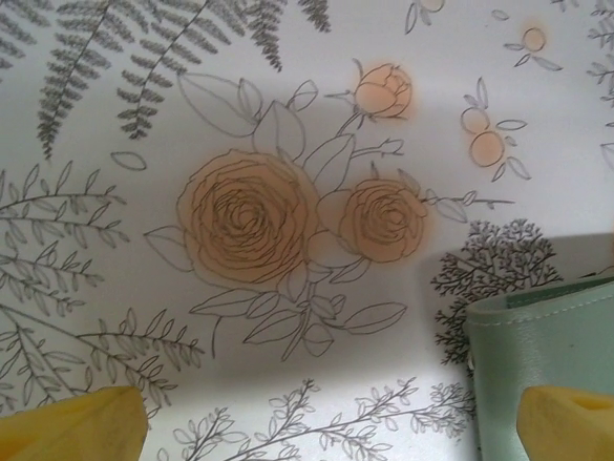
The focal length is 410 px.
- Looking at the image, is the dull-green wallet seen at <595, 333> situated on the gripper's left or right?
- Right.
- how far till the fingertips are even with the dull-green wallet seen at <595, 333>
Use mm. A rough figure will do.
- 27 millimetres.
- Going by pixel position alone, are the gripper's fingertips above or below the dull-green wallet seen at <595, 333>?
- Below.
